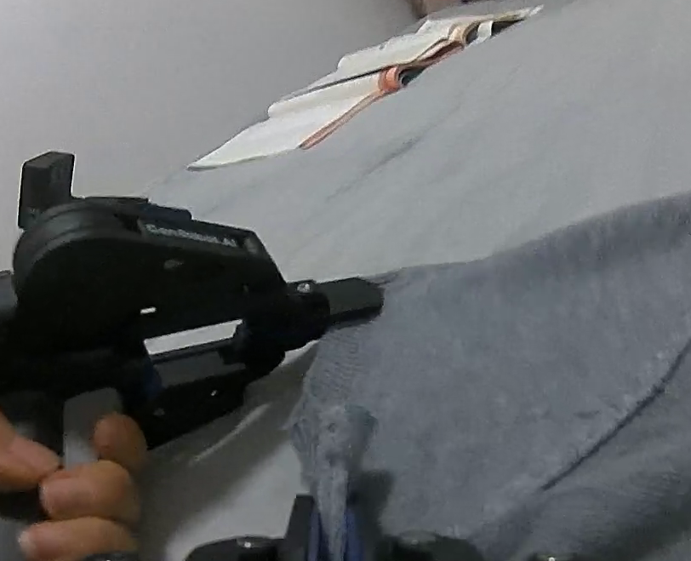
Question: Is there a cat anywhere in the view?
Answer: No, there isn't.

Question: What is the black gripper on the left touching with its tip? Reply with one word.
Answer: Cloth

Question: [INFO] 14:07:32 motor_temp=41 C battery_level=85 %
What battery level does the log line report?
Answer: The log line reports a battery level of 85%.

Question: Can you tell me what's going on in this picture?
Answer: A hand holds a black gripper device that is pinching a grey cloth on a pale surface, with some books or papers lying further back.

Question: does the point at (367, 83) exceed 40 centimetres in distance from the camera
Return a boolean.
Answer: True

